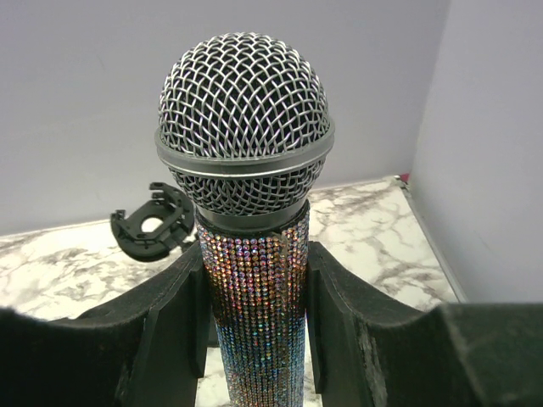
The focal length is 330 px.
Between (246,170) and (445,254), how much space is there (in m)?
0.61

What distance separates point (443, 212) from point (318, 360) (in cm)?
59.0

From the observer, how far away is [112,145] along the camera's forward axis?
2.022 feet

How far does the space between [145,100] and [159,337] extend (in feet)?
1.84

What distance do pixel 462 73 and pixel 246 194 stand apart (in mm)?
543

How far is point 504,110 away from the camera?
0.43 metres

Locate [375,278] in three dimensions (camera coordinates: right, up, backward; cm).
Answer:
(17.3, -12.5, -56.8)

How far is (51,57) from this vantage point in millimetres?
496

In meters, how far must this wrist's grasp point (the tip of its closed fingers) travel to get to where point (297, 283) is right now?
0.04

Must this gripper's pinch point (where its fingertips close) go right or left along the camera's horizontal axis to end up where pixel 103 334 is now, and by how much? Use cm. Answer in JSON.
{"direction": "left", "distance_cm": 2.0}

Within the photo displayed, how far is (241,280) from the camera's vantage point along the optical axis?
10.7 centimetres

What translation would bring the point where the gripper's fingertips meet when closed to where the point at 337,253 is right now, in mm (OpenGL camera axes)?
(122, -68, -463)

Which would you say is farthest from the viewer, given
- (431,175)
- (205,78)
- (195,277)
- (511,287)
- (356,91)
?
(431,175)

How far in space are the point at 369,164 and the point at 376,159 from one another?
1.7cm

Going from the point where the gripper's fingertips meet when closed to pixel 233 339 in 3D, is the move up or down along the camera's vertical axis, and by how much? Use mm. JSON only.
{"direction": "down", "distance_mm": 30}

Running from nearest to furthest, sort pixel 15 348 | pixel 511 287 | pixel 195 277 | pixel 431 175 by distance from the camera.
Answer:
pixel 15 348 < pixel 195 277 < pixel 511 287 < pixel 431 175

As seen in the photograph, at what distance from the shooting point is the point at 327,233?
64.5 cm

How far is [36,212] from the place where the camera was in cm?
71.5

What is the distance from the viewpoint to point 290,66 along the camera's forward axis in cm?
8.6

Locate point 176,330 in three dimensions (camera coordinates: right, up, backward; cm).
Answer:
(-2.5, -3.3, -8.7)

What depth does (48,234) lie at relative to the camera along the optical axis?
73.0 cm

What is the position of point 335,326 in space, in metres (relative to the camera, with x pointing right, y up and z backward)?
(0.015, -0.028, -0.078)

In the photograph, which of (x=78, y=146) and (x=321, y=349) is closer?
(x=321, y=349)

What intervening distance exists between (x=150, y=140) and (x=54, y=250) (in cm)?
32.7

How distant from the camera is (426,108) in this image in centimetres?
62.2

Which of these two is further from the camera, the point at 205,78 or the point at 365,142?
the point at 365,142

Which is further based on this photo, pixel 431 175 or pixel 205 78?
pixel 431 175
